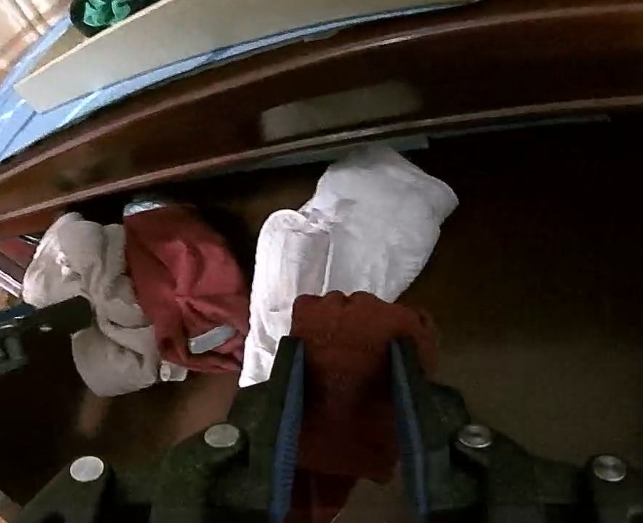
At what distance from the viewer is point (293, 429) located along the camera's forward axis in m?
0.10

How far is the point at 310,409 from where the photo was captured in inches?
4.51

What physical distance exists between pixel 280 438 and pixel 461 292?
16.8cm

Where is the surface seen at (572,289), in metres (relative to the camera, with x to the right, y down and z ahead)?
(0.127, 0.016, 0.203)

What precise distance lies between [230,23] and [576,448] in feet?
0.74

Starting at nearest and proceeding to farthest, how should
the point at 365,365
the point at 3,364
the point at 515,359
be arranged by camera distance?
1. the point at 365,365
2. the point at 3,364
3. the point at 515,359

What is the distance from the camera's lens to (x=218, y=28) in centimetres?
14.9

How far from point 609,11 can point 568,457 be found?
17.7 centimetres

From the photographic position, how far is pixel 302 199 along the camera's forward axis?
315 millimetres

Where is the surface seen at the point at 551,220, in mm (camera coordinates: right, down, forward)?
(128, -22, 227)

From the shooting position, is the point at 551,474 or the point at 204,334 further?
the point at 204,334

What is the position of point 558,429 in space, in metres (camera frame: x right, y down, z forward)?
(0.106, 0.078, 0.174)

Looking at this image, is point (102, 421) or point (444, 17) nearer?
point (444, 17)

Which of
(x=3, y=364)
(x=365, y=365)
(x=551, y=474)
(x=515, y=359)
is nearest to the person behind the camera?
(x=551, y=474)

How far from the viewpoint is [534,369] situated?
0.635 feet

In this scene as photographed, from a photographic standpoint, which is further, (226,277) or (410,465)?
(226,277)

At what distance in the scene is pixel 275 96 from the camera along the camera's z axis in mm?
155

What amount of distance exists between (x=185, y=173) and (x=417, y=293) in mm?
140

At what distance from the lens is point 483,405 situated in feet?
0.64

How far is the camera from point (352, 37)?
0.13 m

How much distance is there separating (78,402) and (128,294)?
114mm

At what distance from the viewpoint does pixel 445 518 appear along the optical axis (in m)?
0.07

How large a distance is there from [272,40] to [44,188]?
203 millimetres
